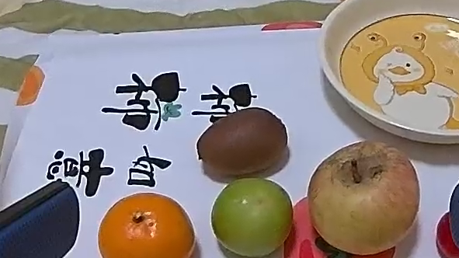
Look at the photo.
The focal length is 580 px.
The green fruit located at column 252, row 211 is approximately 5 cm in width.
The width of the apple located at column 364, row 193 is 7 cm.
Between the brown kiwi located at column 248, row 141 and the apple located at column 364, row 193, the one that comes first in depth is the apple.
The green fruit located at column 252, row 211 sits 35 cm from the camera.
